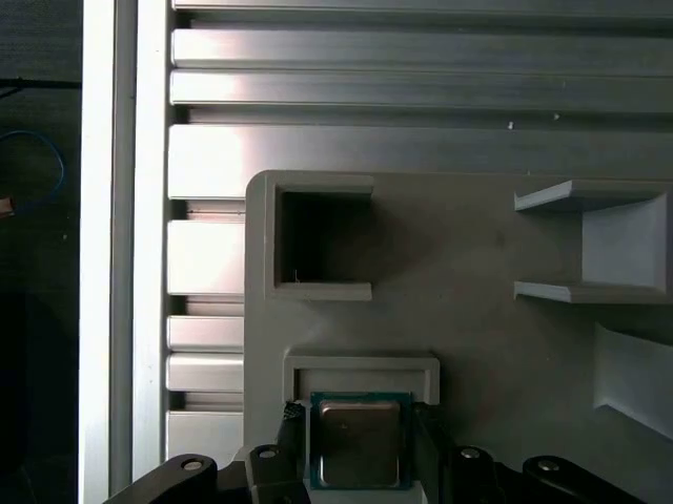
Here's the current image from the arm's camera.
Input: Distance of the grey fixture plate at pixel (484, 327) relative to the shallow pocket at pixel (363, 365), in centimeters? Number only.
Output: 5.2
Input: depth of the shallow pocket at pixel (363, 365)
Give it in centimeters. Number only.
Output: 15.5
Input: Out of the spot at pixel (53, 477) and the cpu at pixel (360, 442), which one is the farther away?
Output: spot at pixel (53, 477)
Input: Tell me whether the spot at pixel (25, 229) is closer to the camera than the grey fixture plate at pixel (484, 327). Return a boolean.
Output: false
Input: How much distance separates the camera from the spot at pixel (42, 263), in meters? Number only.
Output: 1.019
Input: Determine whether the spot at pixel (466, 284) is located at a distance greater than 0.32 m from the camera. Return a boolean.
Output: false
